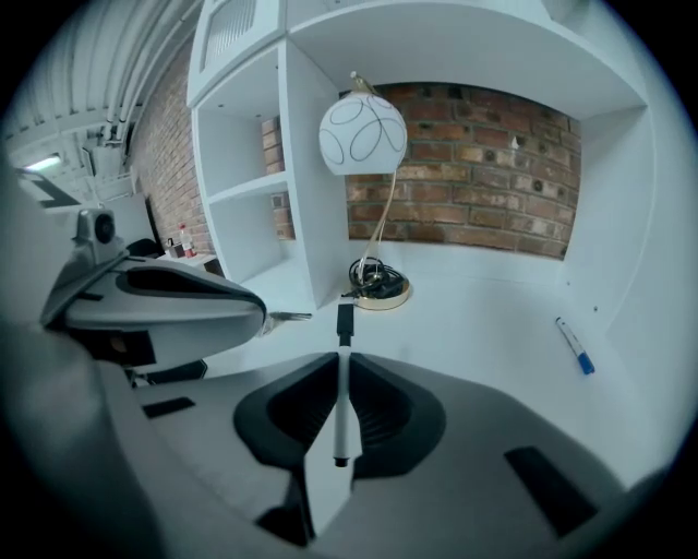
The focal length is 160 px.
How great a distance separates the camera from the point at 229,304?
0.078 meters

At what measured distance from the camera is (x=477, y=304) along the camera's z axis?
0.301 metres

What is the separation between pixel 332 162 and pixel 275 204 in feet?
1.605

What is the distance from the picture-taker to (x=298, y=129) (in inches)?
7.87

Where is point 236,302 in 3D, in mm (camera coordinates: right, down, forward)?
(-64, 17, 82)

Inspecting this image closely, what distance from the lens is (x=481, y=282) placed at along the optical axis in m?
0.372

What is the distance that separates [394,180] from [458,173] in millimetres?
218

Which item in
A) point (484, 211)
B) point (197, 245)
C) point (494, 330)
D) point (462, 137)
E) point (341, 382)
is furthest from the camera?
point (197, 245)

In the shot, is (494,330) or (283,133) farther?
(494,330)

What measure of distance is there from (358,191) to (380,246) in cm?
18.8

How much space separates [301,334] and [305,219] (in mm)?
197

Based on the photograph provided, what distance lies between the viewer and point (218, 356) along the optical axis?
22.0 cm

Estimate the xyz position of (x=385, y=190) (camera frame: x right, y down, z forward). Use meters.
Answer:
(0.112, -0.247, 0.453)

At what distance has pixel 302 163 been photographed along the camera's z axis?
0.228 metres

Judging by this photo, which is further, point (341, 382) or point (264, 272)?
point (264, 272)

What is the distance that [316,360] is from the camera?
0.318ft

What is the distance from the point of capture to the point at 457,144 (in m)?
0.324
